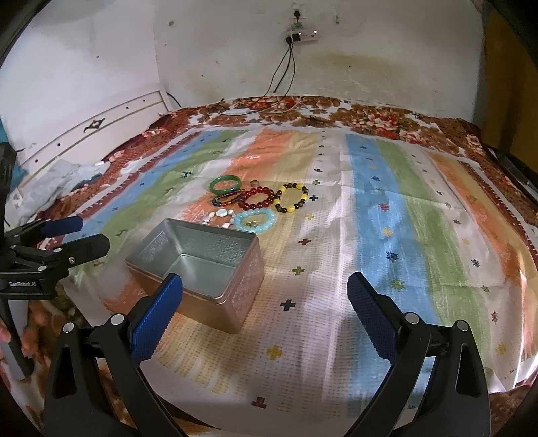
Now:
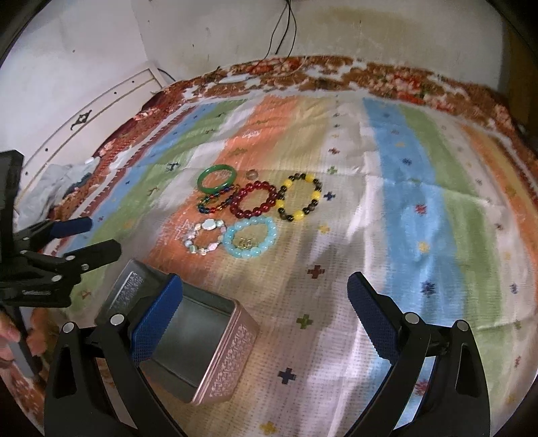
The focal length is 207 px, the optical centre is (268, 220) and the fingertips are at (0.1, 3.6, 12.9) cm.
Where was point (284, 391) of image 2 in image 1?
[286, 316]
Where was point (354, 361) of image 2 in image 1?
[339, 298]
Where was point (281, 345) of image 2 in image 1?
[281, 285]
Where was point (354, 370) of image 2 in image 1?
[340, 306]
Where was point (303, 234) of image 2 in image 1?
[294, 220]
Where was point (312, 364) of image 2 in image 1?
[307, 294]
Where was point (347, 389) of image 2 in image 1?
[337, 320]
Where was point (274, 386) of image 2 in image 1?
[277, 313]
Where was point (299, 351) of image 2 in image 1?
[296, 288]
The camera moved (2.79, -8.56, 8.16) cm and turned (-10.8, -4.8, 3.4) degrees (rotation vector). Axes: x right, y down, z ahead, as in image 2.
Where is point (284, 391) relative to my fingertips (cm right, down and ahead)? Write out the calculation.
Match in image 1: (286, 316)
Lens distortion: too large to triangulate
Depth by eye ≈ 13.3 cm
Right of the camera ≈ 1.4 cm
Down from the camera ≈ 14.8 cm
Offset = (right, down, depth) − fingertips = (1.4, 14.8, 13.3) − (0.1, 3.6, 12.9) = (1.3, 11.2, 0.4) cm
Between the fingers? no
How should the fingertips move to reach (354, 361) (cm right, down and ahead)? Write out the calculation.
Match in image 1: (339, 298)
Lens distortion: too large to triangulate
Depth by eye ≈ 14.3 cm
Right of the camera ≈ 7.8 cm
Down from the camera ≈ 12.8 cm
Offset = (right, down, depth) − fingertips = (7.8, 12.8, 14.3) − (0.1, 3.6, 12.9) = (7.7, 9.2, 1.4) cm
Between the fingers? no
